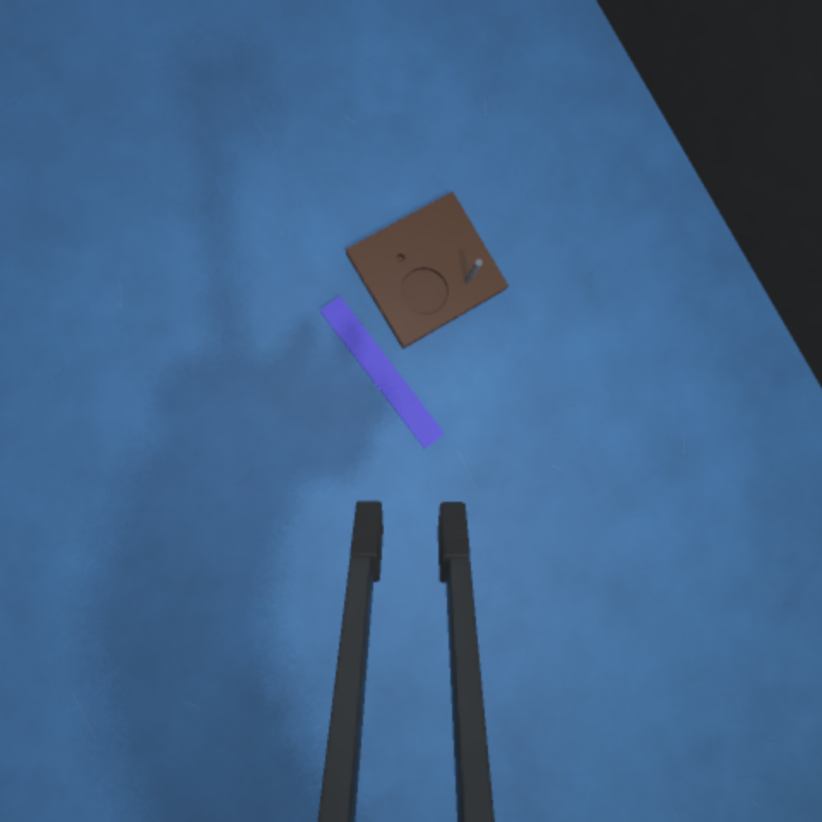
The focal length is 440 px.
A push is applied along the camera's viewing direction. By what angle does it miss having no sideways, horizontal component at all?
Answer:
6 deg.
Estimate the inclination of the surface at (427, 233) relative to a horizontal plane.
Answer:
0 deg.
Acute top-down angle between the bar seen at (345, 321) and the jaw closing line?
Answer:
52 deg.
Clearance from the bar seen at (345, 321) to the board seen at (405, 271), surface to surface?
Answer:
13 mm.
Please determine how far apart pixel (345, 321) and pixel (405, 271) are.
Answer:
54 mm.
